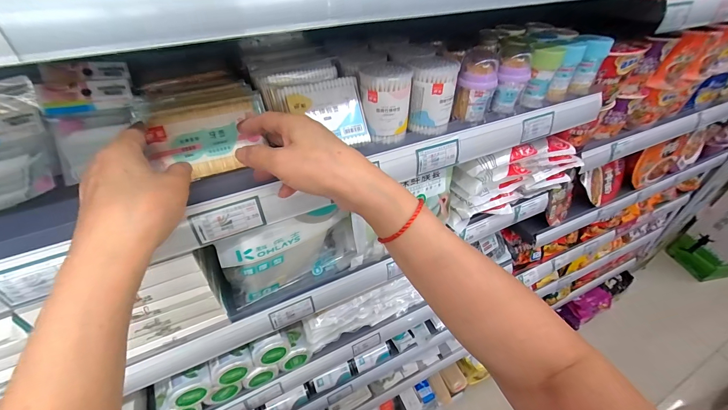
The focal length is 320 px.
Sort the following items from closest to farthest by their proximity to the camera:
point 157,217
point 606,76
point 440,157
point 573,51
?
point 157,217
point 440,157
point 573,51
point 606,76

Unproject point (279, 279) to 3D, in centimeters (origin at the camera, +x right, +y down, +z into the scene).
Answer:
(-11.6, 10.2, 43.7)

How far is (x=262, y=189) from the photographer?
12.44 inches

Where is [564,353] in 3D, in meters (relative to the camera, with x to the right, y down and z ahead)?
(0.151, 0.112, 0.237)

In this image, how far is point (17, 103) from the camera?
1.148ft

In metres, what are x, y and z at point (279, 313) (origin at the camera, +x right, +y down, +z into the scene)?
(-0.120, 0.154, 0.450)

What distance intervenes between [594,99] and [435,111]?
1.072ft

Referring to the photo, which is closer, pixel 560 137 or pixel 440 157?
pixel 440 157

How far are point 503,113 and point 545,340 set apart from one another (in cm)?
30.9

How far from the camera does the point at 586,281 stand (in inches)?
56.85

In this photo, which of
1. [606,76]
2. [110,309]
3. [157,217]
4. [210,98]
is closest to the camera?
[110,309]

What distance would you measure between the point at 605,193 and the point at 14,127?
125.1cm

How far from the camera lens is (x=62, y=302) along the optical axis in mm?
164

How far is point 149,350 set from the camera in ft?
1.257

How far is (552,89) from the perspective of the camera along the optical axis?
0.464 metres

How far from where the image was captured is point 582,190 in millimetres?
870

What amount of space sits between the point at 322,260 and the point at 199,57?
0.354 metres

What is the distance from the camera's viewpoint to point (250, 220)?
0.318m

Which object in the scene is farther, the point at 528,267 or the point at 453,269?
the point at 528,267

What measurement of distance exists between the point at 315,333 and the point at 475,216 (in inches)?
13.71

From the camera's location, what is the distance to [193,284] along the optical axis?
34.0cm

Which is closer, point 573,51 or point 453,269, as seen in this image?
point 453,269

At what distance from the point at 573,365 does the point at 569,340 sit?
0.019 metres
